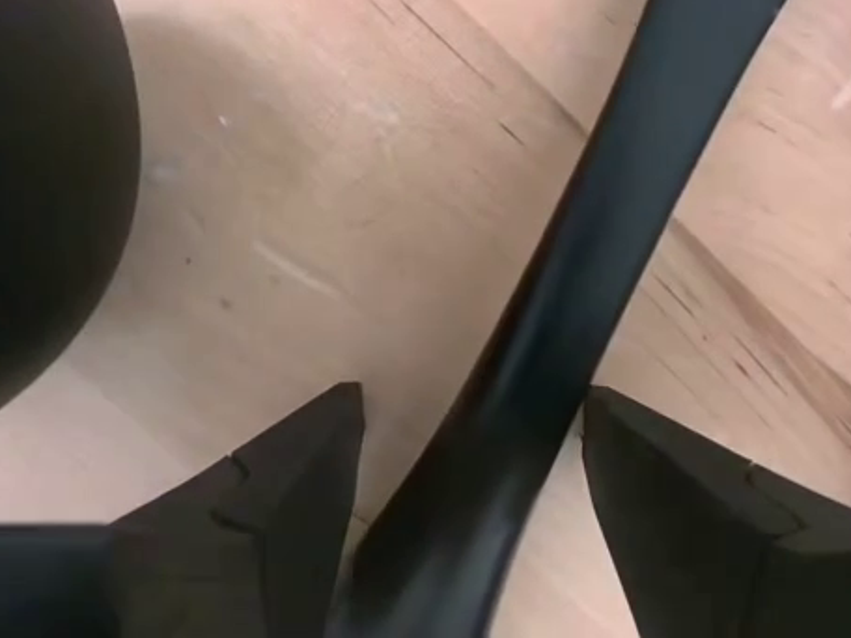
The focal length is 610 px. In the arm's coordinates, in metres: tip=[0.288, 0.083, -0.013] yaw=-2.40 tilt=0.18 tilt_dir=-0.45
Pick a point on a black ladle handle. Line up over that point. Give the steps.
Black ladle handle: pixel (579, 321)
Spot straight below the gripper: (481, 410)
Offset right in the picture ≈ 0.015 m
Offset up in the picture ≈ 0.018 m
Picture right, in the arm's axes = (cos(yaw), sin(yaw)) = (cos(-2.40), sin(-2.40)) = (-0.737, -0.675)
Picture up, in the arm's axes = (-sin(yaw), cos(yaw)) = (0.675, -0.737)
Move = offset right × picture right + offset up × picture up = 0.015 × (-0.737, -0.675) + 0.018 × (0.675, -0.737) = (0.001, -0.023) m
Goal = tip + move = (0.288, 0.083) + (0.001, -0.023) = (0.289, 0.060) m
Length of the move = √(0.001² + (-0.023)²) = 0.023 m
Lined up already (within 0.02 m)? 0.023 ≥ 0.02, so no
